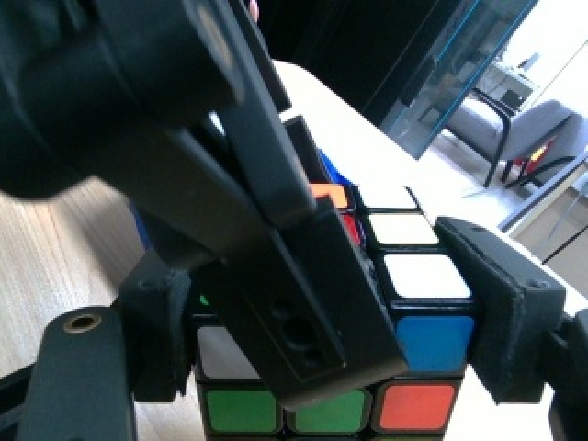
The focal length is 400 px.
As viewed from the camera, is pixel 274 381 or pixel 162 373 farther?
pixel 162 373

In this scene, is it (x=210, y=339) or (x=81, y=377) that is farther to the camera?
(x=210, y=339)

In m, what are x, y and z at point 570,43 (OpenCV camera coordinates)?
(2.523, -1.620, 3.650)

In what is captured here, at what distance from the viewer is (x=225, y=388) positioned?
0.097m

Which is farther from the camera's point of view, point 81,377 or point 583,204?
point 583,204

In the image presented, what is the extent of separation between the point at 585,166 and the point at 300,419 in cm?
160.0

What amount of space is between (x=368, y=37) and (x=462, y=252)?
141.1 centimetres

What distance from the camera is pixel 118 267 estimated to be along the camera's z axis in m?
0.199

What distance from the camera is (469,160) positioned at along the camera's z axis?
3.539 m

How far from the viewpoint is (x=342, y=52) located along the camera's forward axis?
141.3cm

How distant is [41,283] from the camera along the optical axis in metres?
0.174

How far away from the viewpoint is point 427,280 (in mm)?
101

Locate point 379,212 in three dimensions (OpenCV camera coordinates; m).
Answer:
(0.026, -0.003, 0.123)

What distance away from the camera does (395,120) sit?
1508mm

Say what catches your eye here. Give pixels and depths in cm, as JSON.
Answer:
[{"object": "cube", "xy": [416, 304], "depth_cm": 9.4}]

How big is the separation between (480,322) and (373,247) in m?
0.032

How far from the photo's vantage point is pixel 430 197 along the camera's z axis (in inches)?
18.89

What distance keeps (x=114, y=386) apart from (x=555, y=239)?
1.672m
